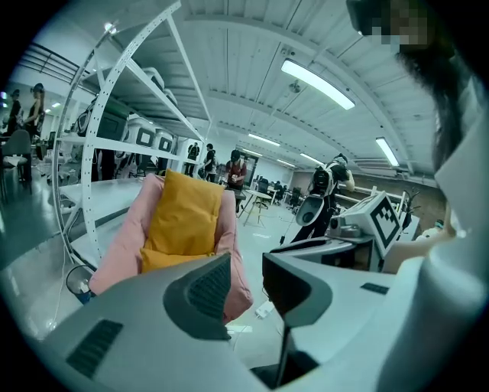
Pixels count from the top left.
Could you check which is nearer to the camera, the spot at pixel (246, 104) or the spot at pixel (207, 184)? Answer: the spot at pixel (207, 184)
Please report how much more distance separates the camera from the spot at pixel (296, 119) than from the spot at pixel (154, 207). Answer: about 1.952m
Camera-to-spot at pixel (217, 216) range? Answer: about 0.722m
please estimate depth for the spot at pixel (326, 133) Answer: about 2.563m
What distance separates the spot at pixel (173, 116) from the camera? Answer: about 0.952m
